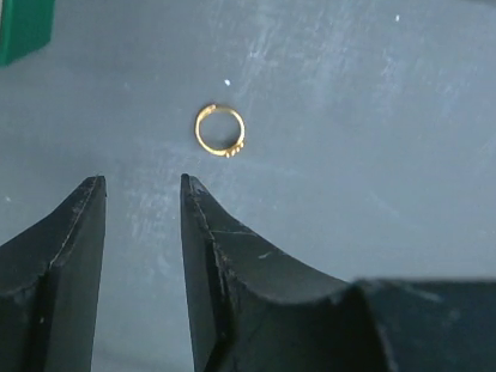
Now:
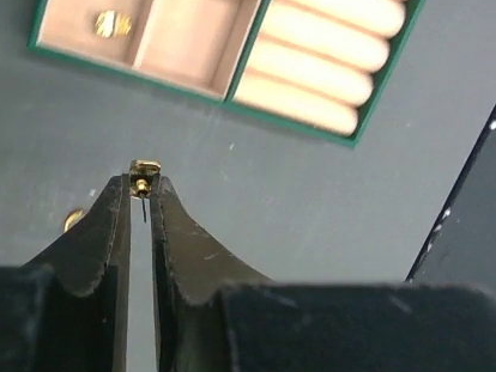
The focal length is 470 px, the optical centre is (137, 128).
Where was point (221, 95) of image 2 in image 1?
out of view
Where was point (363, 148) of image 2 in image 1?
out of view
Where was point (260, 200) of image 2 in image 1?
[433, 89]
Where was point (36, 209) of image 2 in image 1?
[163, 104]
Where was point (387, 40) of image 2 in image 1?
out of view
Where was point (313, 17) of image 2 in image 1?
out of view
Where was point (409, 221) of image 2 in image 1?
out of view
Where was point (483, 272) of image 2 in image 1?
out of view
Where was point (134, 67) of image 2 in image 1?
out of view
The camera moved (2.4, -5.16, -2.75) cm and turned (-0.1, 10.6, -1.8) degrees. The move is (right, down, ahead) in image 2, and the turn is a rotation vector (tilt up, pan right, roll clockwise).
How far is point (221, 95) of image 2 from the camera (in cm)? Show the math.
Same point in image 1: out of view, so can't triangulate
Depth by eye: about 20.4 cm
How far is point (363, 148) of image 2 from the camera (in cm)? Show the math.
Same point in image 1: out of view, so can't triangulate
Depth by eye: about 24.4 cm
